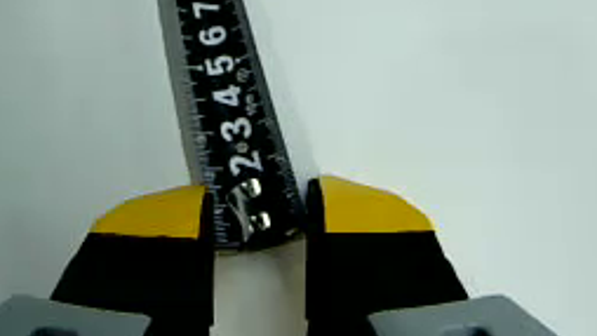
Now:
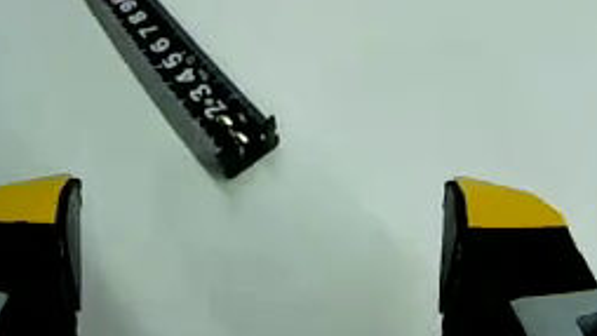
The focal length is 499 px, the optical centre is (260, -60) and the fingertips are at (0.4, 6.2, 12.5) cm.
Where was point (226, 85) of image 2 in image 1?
[272, 134]
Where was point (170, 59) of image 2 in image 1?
[217, 63]
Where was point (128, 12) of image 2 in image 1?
out of view
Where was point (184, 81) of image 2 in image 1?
[222, 102]
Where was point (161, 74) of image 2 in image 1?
[195, 75]
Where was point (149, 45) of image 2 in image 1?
[198, 31]
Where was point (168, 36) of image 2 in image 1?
[227, 26]
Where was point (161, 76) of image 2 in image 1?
[193, 77]
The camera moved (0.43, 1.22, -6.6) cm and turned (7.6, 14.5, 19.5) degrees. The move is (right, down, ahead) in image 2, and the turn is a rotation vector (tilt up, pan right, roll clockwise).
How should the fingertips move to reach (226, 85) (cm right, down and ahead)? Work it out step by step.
Same point in image 1: (272, 134)
Lens distortion: small
Without the rotation = (272, 134) rotated by (-7.6, -14.5, -19.5) degrees = (225, 222)
Shift in y = 222 - 85 = 137 px
Pixels from centre = 222 - (-60) = 282 px
Depth = (focal length * move down - pixels from centre * move ahead) / shift = (499 * 1.22 - 282 * (-6.6)) / 137 = (608.78 - (-1861.2)) / 137 = 2469.98 / 137 = 18.0 cm
Right of the camera: about -1.3 cm
Down from the camera: about 5.4 cm
Offset = (right, down, depth) - fingertips = (-1.3, 5.4, 18.0) - (0.4, 6.2, 12.5) = (-1.7, -0.8, 5.5) cm
Would the fingertips close on that exact spot? no
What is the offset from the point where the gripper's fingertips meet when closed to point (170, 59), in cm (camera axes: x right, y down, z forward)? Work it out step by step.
Same point in image 1: (217, 63)
Lens distortion: small
Without the rotation = (217, 63) rotated by (-7.6, -14.5, -19.5) degrees = (142, 173)
Shift in y = 173 - 59 = 114 px
Pixels from centre = 173 - (-60) = 233 px
Depth = (focal length * move down - pixels from centre * move ahead) / shift = (499 * 1.22 - 233 * (-6.6)) / 114 = (608.78 - (-1537.8)) / 114 = 2146.58 / 114 = 18.8 cm
Right of the camera: about -3.5 cm
Down from the camera: about 4.7 cm
Offset = (right, down, depth) - fingertips = (-3.5, 4.7, 18.8) - (0.4, 6.2, 12.5) = (-3.9, -1.5, 6.3) cm
Would the fingertips close on that exact spot? no
